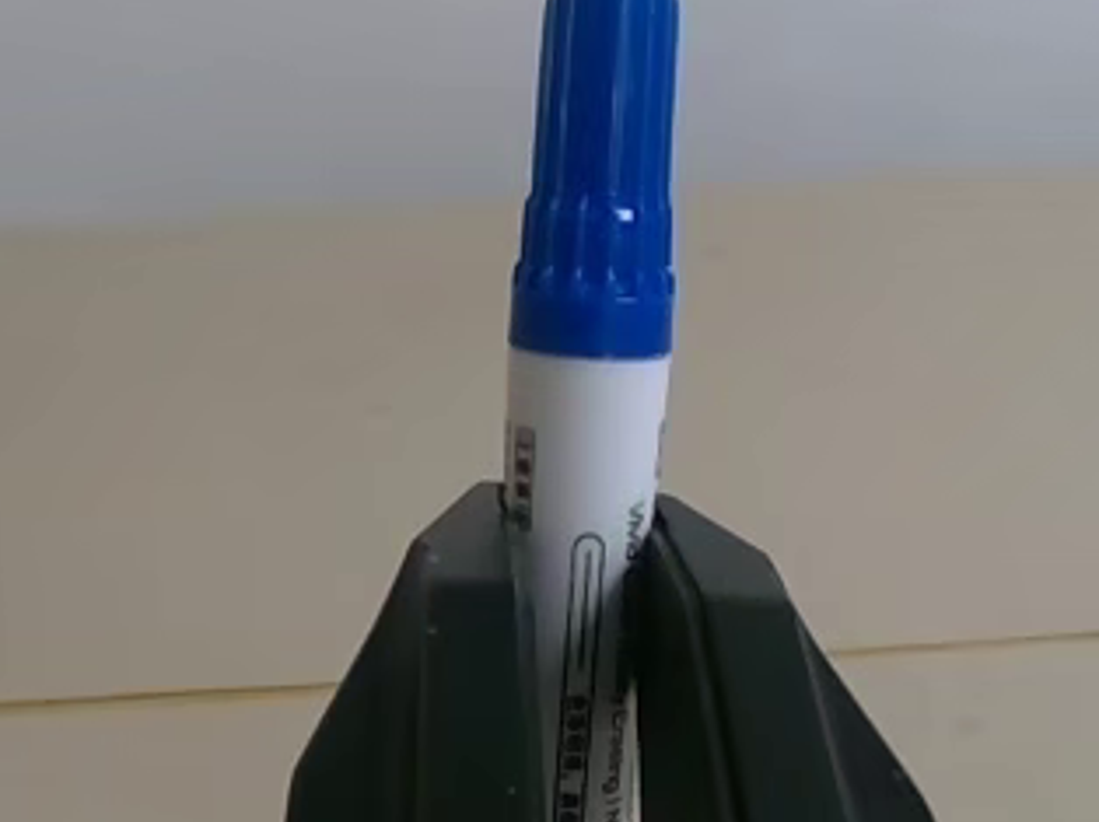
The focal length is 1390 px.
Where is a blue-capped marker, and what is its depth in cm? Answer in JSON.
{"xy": [593, 288], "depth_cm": 11.4}
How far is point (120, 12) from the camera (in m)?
0.780
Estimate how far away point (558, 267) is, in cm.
11.5
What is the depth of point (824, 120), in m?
0.830
